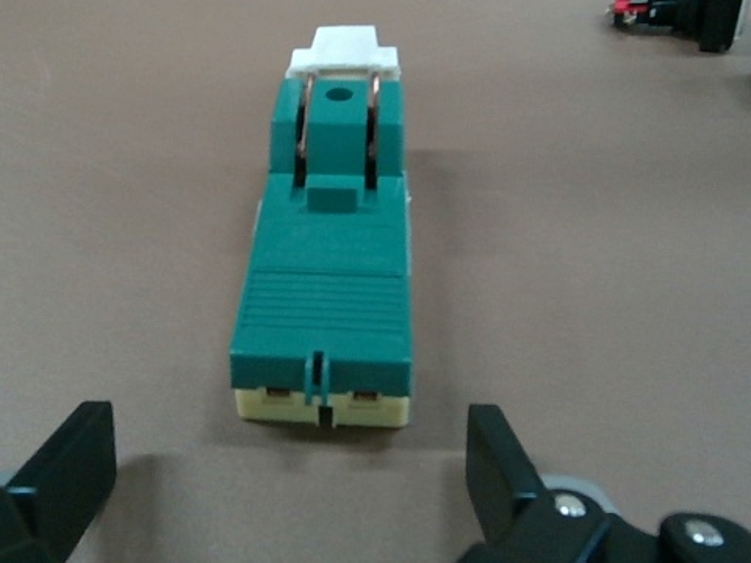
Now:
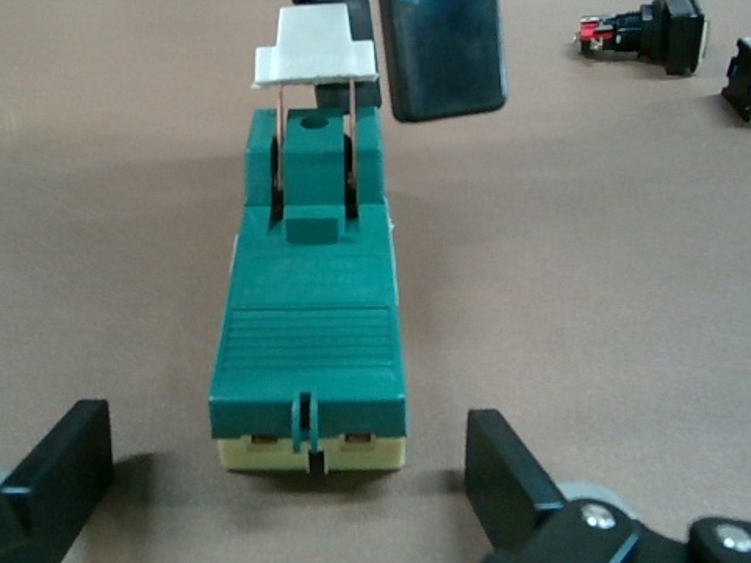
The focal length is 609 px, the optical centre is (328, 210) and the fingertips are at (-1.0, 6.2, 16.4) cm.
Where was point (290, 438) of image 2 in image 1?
[302, 392]
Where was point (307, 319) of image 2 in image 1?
[323, 284]
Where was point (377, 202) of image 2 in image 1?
[396, 175]
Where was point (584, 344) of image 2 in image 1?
[587, 321]
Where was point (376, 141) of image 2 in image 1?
[397, 115]
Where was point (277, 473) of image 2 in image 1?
[289, 424]
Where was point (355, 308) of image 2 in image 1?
[369, 276]
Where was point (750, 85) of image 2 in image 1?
out of view
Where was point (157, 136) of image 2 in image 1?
[187, 97]
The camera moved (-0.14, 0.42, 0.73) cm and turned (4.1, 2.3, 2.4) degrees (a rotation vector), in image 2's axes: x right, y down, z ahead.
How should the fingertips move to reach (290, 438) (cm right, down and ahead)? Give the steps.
In image 1: (302, 392)
Lens distortion: small
With the camera's turn undone = (302, 392) rotated by (-4.1, -2.3, -2.4) degrees = (285, 443)
Shift in x = 285 − 290 = -5 px, too small to triangulate
Depth ≈ 13.5 cm
Right of the camera = (x − centre x) × depth / focal length = (290 − 328) × 13.5 / 609 = -0.8 cm
Down from the camera = (y − centre y) × depth / focal length = (438 − 210) × 13.5 / 609 = 5.1 cm
From the fingertips = (right, down, depth) − fingertips = (-0.8, 5.1, 13.5) − (-1.0, 6.2, 16.4) = (0.2, -1.1, -2.9) cm
Would the fingertips close on that exact spot? maybe
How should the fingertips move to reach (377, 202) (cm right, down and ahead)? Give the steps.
In image 1: (396, 175)
Lens distortion: small
With the camera's turn undone = (396, 175) rotated by (-4.1, -2.3, -2.4) degrees = (371, 216)
Shift in y = 216 − 202 = 14 px
Pixels from centre = 216 − 210 = 6 px
Depth = (focal length × move down − pixels from centre × move ahead) / shift = (609 × 0.42 − 6 × 0.73) / 14 = (255.78 − 4.38) / 14 = 251.4 / 14 = 18.0 cm
Right of the camera = (x − centre x) × depth / focal length = (377 − 328) × 18.0 / 609 = 1.4 cm
Down from the camera = (y − centre y) × depth / focal length = (202 − 210) × 18.0 / 609 = -0.2 cm
From the fingertips = (right, down, depth) − fingertips = (1.4, -0.2, 18.0) − (-1.0, 6.2, 16.4) = (2.4, -6.4, 1.6) cm
Would the fingertips close on that exact spot? no
